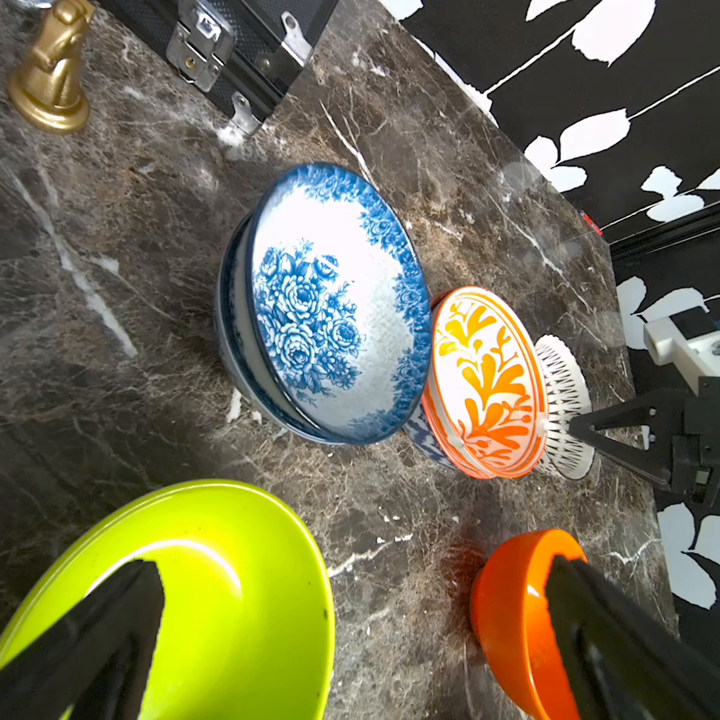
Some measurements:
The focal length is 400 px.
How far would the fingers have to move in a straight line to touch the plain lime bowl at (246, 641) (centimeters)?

11.7 cm away.

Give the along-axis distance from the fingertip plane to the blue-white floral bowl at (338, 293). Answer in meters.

About 0.158 m along the axis.

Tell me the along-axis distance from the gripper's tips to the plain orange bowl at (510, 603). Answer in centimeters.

Close to 9.4 cm.

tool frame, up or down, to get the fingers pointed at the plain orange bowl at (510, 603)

You'd move down.

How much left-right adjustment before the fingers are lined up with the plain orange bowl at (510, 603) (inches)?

That's 3.8 in right.

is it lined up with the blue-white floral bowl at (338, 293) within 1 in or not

Yes.

